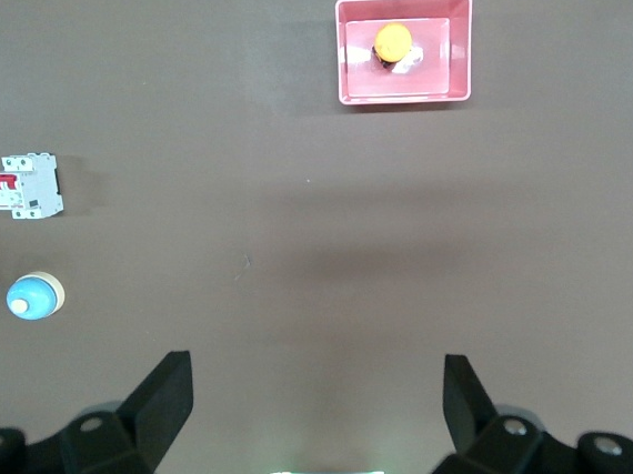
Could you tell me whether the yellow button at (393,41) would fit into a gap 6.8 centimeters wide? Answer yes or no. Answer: Yes.
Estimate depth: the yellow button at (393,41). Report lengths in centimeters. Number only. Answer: 44.6
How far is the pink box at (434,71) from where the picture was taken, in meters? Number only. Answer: 0.532
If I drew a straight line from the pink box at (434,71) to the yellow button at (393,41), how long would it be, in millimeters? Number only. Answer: 105
